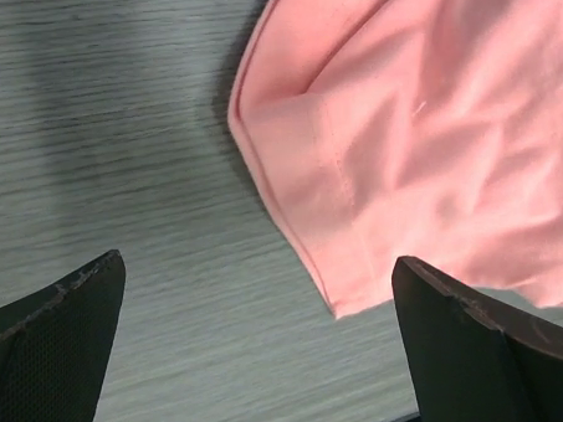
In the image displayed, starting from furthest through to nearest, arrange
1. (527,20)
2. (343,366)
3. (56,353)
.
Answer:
(343,366) → (527,20) → (56,353)

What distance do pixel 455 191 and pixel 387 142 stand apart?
3.3 centimetres

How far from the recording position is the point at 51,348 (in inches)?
3.83

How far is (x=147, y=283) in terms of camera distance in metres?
0.180

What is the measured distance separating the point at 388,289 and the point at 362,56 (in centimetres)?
9.9

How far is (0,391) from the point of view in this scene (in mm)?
79

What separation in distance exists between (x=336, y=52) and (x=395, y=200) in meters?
0.060

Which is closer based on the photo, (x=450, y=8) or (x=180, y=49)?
(x=180, y=49)

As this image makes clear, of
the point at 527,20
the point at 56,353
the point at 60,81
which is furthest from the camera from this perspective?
the point at 527,20

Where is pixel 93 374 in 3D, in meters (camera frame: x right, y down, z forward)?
(-0.047, 0.041, 0.122)

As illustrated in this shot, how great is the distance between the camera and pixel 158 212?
173mm

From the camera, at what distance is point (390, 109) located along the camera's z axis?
0.184 meters

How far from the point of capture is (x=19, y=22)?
137 mm

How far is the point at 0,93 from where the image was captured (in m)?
0.141

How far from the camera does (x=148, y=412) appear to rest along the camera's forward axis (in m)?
0.201

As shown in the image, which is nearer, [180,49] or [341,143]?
[180,49]

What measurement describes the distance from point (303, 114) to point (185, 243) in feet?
0.210

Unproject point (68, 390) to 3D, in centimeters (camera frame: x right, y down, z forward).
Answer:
(-4.7, 4.0, 10.6)

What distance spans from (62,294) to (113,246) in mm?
65

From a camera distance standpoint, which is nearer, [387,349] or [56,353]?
[56,353]

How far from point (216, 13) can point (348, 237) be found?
96 millimetres

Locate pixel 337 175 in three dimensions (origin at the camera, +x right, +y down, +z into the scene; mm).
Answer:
(21, -13, 182)

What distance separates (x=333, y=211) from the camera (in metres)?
0.187
